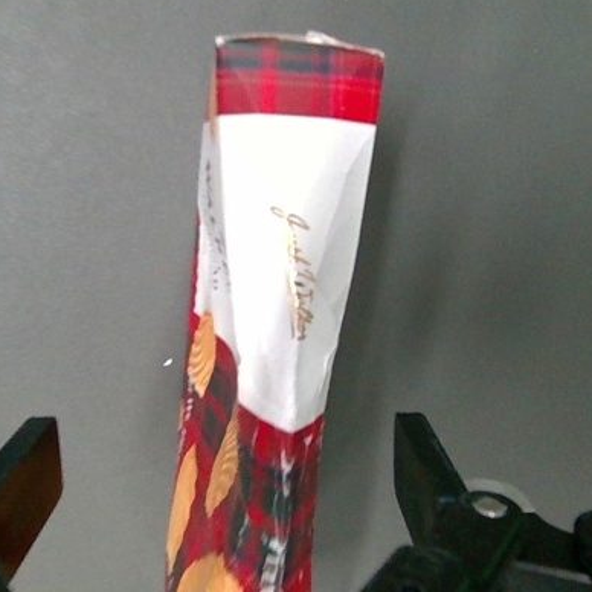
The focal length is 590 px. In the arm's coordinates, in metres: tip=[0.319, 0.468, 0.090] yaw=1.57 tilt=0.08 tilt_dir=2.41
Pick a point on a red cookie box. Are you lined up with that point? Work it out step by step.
Red cookie box: pixel (276, 362)
Where the gripper would land: (222, 423)
Gap right in the picture ~ 0.012 m
Gap up in the picture ~ 0.029 m
Picture right, in the arm's axes = (cos(yaw), sin(yaw)) = (cos(1.57), sin(1.57)) = (0.001, 1.000)
Picture up, in the arm's axes = (-sin(yaw), cos(yaw)) = (-1.000, 0.001)
Move = gap right * picture right + gap up * picture up = 0.012 * (0.001, 1.000) + 0.029 * (-1.000, 0.001) = (-0.029, 0.012) m
New position = tip + move = (0.319, 0.468) + (-0.029, 0.012) = (0.290, 0.480) m
Distance to move = sqrt((-0.029)**2 + 0.012**2) = 0.031 m
Lined up (within 0.02 m)? 0.031 >= 0.02, so no
